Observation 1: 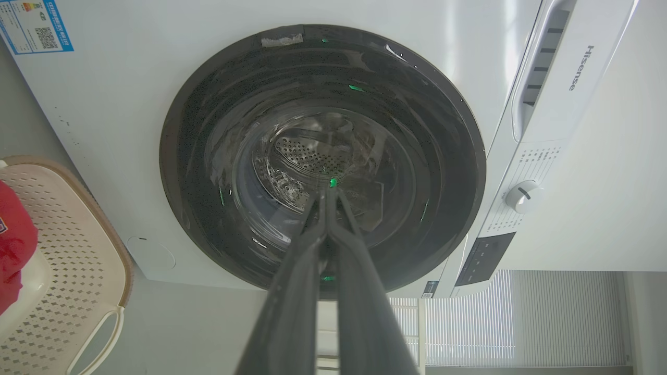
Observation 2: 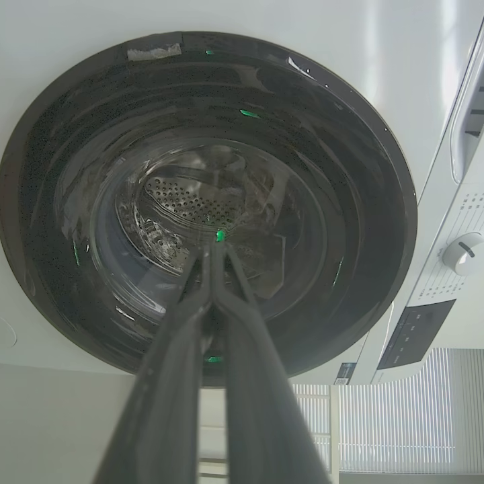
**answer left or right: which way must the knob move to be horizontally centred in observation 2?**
left

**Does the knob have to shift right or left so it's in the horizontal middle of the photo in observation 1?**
left

